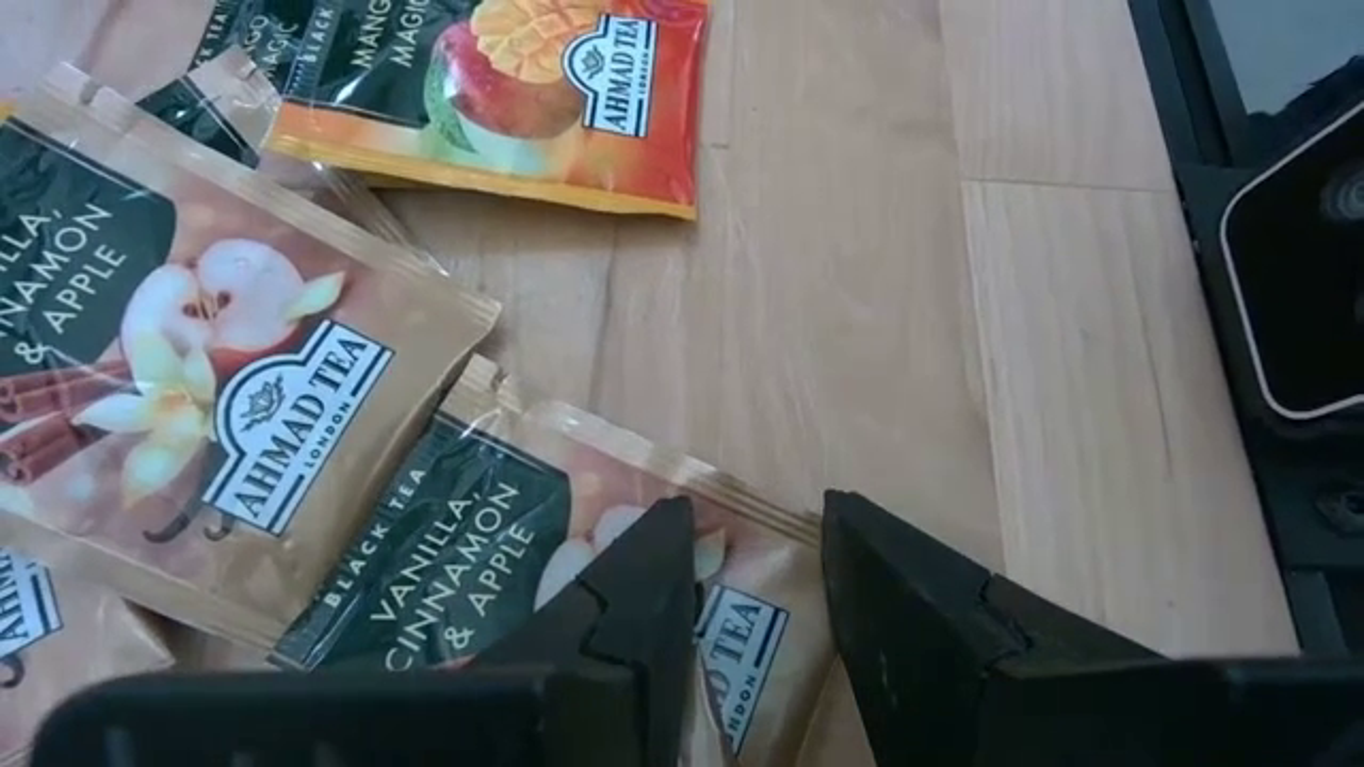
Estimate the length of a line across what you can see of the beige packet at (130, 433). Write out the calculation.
True size: about 6.8 cm
Opposite edges: (55, 570), (269, 184)
Size in pixels = sqrt((269 - 55)^2 + (570 - 184)^2) = 441 px
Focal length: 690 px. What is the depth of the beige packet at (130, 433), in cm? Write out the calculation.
Depth = focal length * true size / size in pixels = 690 * 6.8 / 441 = 10.6 cm
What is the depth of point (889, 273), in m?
0.128
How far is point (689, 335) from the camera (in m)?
0.123
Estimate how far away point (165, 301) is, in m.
0.107
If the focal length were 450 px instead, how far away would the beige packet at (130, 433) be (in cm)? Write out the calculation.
Depth = focal length * true size / size in pixels = 450 * 6.8 / 441 = 6.9 cm
